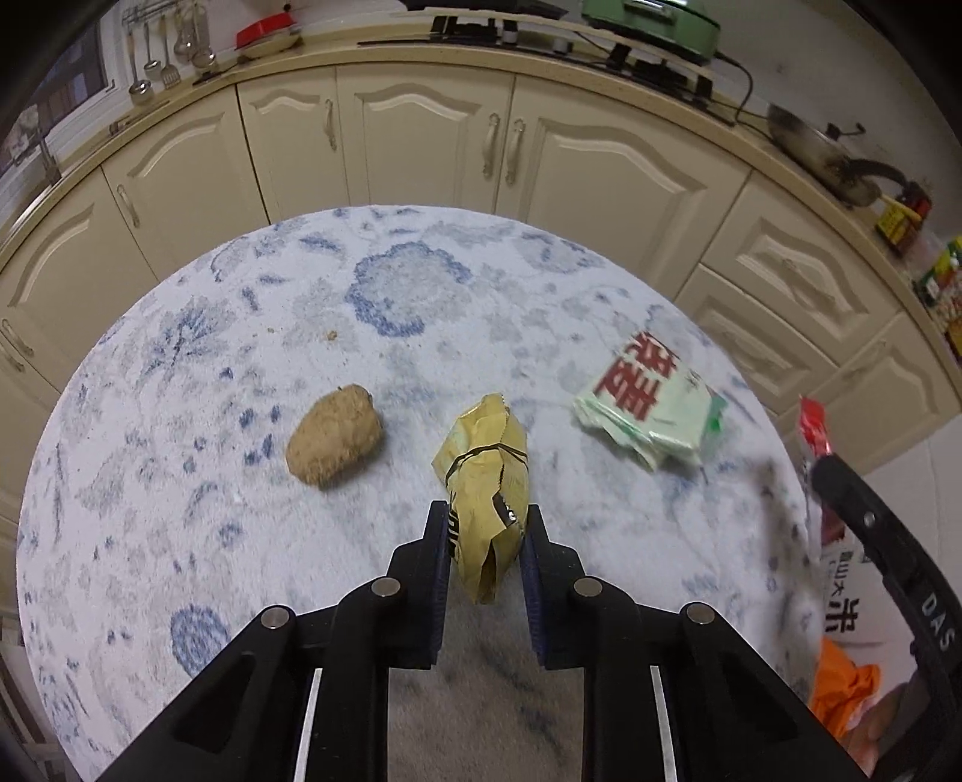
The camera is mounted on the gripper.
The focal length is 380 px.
Give the pixel coordinates of the yellow wrapper. Write "N/A" for anything that's not in the picture.
=> column 484, row 482
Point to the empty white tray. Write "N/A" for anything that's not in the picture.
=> N/A
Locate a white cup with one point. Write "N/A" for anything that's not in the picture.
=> N/A
